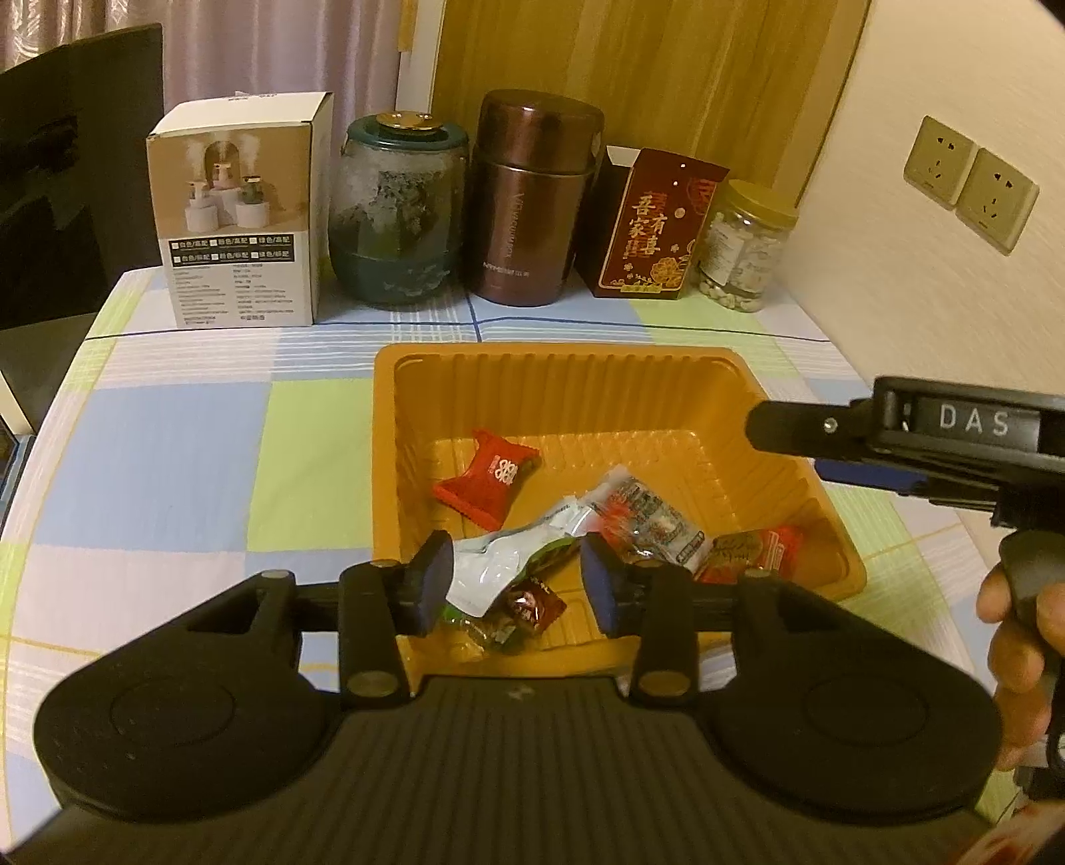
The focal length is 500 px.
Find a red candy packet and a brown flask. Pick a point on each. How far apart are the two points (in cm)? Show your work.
Red candy packet: pixel (482, 494), depth: about 30.0 cm
Brown flask: pixel (538, 142), depth: about 36.4 cm
Offset in the image plane: about 27.6 cm
Depth offset = 36.4 - 30.0 = 6.4 cm
Distance = sqrt(offset in the image plane^2 + depth offset^2) = sqrt(27.6^2 + 6.4^2) = 28.3 cm
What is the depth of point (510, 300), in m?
0.466
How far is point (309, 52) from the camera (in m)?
0.871
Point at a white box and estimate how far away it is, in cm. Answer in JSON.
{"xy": [245, 250], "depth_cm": 33.1}
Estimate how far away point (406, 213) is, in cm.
36.4
